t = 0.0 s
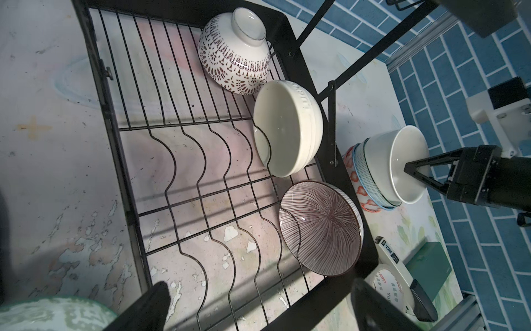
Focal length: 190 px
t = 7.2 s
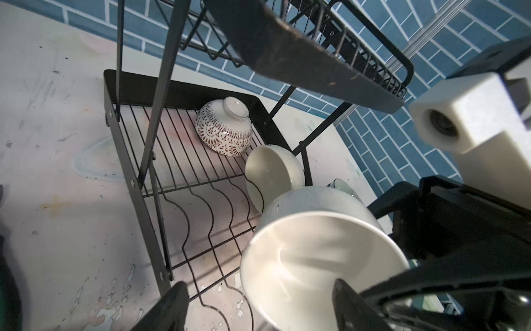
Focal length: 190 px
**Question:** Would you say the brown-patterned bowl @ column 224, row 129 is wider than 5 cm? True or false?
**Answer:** True.

